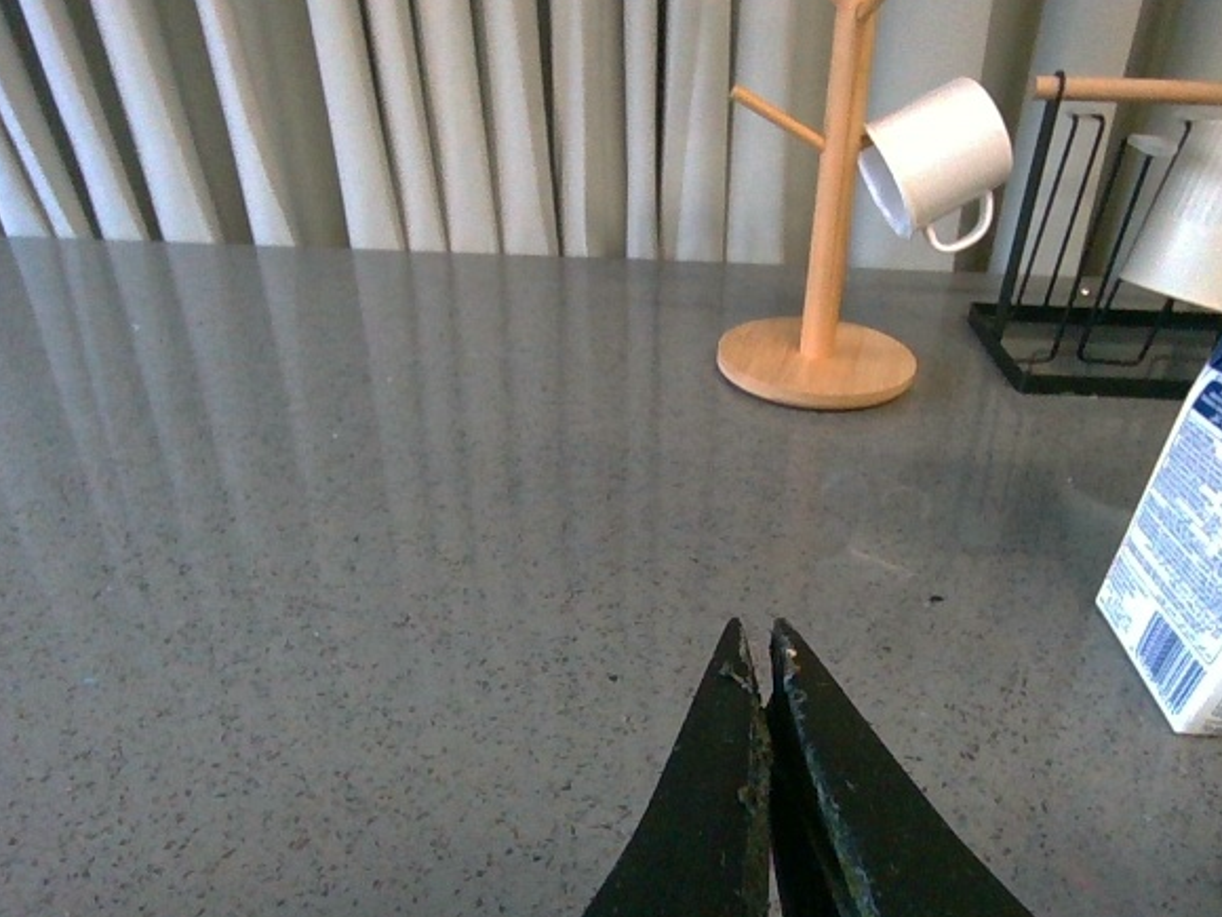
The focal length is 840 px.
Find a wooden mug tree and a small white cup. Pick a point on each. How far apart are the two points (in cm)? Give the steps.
Wooden mug tree: at (822, 363), depth ≈ 53.5 cm
Small white cup: at (940, 157), depth ≈ 46.3 cm
Offset in the image plane ≈ 11.9 cm
Depth offset = 53.5 - 46.3 = 7.2 cm
Total distance = √(offset in the image plane² + depth offset²) = √(11.9² + 7.2²) = 13.9 cm
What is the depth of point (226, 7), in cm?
66.2
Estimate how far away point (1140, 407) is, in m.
0.525
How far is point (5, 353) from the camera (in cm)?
54.2
